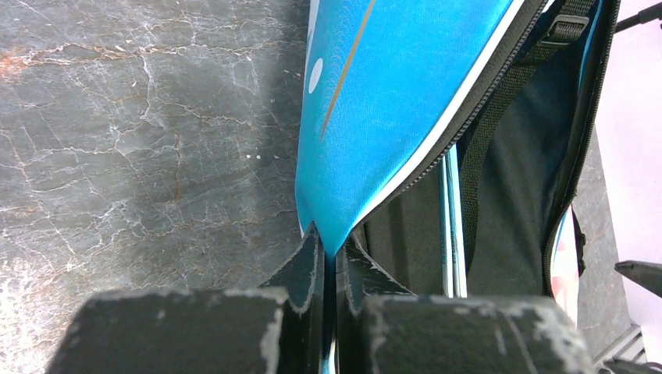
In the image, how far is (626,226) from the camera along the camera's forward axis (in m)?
0.638

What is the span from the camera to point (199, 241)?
0.205 metres

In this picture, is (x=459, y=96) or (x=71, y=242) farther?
(x=71, y=242)

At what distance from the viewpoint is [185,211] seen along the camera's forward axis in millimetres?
203

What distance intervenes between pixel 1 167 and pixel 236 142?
0.116 meters

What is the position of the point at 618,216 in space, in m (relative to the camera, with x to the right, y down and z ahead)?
(0.548, 0.056, 0.647)

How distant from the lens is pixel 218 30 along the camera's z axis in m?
0.230

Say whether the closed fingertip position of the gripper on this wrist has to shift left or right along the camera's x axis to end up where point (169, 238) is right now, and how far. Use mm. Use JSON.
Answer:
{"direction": "left", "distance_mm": 95}

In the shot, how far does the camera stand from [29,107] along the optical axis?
16.7 centimetres

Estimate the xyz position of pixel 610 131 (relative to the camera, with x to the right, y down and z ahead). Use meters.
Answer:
(0.542, -0.113, 0.659)

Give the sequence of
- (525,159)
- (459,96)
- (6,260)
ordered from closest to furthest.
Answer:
(459,96) < (6,260) < (525,159)

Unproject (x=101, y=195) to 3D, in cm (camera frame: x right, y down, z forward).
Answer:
(-12.6, 0.4, 18.0)

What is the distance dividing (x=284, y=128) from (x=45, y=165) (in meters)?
0.140

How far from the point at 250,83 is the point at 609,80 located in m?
0.752

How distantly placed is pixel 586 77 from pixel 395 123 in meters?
0.178

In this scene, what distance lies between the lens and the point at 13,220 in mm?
159

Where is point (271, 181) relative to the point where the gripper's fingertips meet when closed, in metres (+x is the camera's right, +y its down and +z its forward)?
(-0.044, -0.023, 0.089)

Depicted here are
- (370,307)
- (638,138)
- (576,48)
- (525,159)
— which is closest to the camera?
(370,307)

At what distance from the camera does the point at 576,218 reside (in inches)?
19.54

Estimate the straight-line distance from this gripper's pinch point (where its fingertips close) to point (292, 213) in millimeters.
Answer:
99

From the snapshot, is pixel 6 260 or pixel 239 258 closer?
pixel 6 260

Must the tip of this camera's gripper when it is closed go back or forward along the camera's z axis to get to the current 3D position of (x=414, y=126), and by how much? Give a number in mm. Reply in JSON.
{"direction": "back", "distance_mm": 44}

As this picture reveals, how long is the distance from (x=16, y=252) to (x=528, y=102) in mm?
321

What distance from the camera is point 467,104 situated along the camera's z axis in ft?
0.332

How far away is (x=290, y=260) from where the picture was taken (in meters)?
0.099

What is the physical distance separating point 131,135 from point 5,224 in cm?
7.0

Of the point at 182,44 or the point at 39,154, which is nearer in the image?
the point at 39,154
